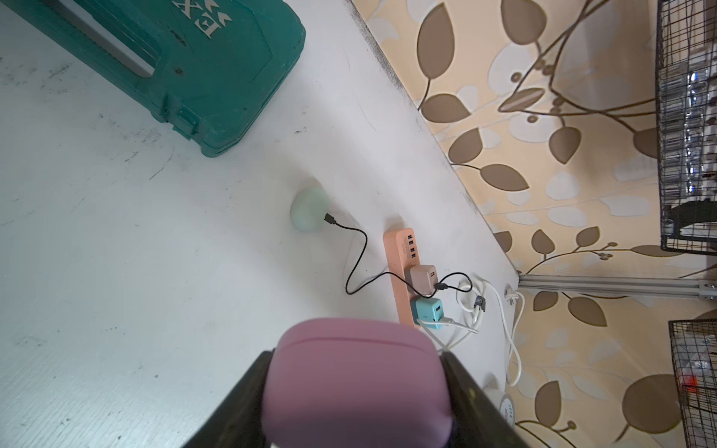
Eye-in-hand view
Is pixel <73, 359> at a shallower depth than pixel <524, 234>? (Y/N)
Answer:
Y
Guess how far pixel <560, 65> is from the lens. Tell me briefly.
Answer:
41.0 cm from the camera.
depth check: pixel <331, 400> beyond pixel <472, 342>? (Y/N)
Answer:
N
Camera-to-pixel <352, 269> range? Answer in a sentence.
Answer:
Pixel <352, 269> sits about 38.3 cm away.
